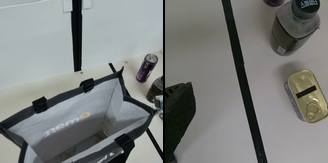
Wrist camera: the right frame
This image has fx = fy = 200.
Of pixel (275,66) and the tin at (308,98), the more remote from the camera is pixel (275,66).
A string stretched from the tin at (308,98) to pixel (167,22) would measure 33.0 cm.
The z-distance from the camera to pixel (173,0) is 44.5 cm.
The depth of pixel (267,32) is 43.6 cm.
